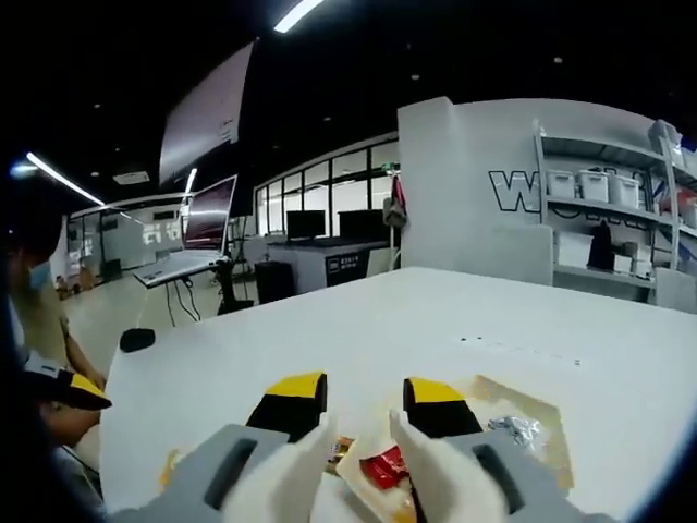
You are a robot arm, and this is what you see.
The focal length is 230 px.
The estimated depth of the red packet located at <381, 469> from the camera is 139 mm.
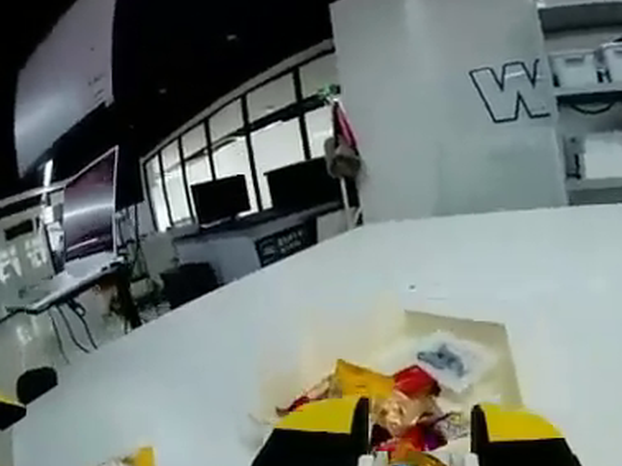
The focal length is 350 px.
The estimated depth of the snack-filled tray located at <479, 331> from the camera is 271 mm.
